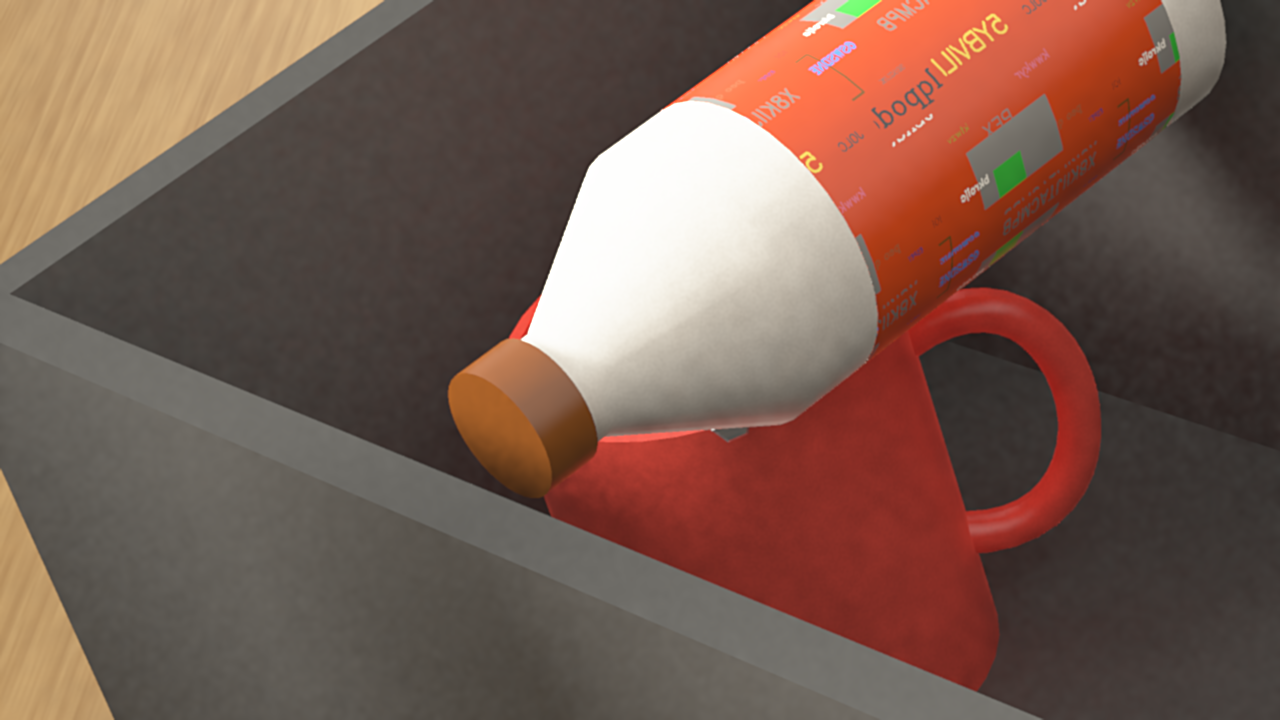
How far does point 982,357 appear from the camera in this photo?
3.594 ft

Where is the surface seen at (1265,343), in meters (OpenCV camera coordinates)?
(0.147, -0.004, 1.004)

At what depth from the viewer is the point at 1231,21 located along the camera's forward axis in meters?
0.945

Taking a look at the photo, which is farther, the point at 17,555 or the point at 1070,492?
the point at 17,555

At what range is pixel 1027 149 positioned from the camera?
2.923 feet

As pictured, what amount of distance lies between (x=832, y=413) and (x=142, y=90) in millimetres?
496

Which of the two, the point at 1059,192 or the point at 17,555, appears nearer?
the point at 1059,192

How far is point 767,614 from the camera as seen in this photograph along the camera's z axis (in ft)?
2.427

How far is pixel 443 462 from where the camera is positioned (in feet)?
3.310

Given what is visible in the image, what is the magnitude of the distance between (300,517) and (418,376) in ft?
0.542

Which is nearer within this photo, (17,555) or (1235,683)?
(1235,683)

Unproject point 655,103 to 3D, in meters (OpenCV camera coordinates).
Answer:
(0.004, -0.062, 1.026)

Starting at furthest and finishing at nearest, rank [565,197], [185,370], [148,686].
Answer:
[565,197], [148,686], [185,370]

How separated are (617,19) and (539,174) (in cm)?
4.2

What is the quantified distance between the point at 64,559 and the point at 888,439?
0.604ft

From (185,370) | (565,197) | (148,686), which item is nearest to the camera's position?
(185,370)

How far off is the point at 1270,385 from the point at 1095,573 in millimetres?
62

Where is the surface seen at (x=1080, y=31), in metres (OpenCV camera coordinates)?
(0.093, -0.069, 0.898)

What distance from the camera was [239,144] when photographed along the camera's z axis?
3.107 feet

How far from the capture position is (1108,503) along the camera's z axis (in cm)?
102.7

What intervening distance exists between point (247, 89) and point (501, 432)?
51.0 centimetres

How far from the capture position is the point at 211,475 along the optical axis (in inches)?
33.70

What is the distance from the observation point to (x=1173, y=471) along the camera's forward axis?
103.0cm
